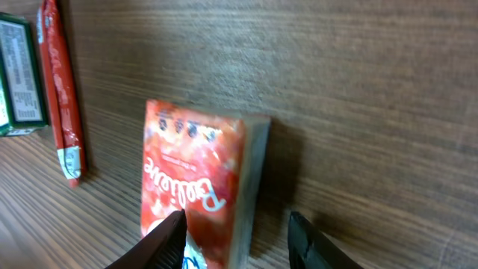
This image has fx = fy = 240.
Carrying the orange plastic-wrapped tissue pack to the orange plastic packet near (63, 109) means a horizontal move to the left in the frame.
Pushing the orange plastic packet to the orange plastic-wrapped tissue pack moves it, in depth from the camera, closer
